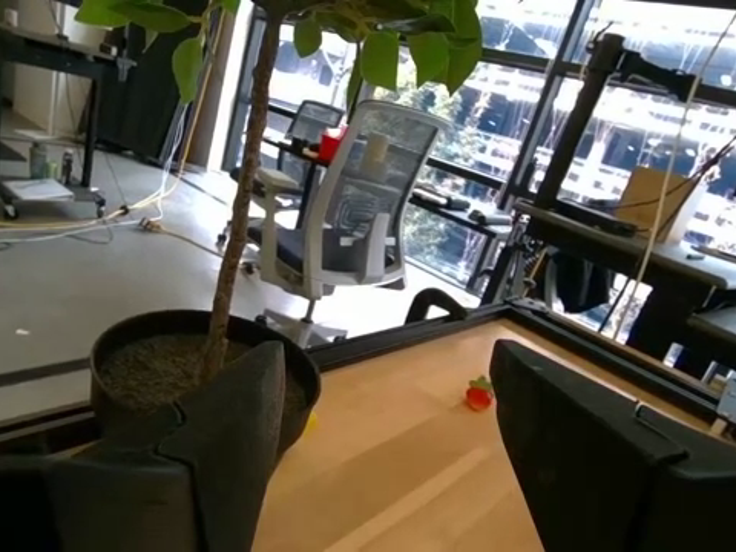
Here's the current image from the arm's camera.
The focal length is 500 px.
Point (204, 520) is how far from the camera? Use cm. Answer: 6.2 cm
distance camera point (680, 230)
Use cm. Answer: 116.9 cm
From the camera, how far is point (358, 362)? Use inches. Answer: 20.4 in
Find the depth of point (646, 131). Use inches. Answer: 119.4 in
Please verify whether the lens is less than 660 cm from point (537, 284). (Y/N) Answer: Y
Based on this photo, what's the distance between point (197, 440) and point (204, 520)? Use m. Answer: 0.010 m
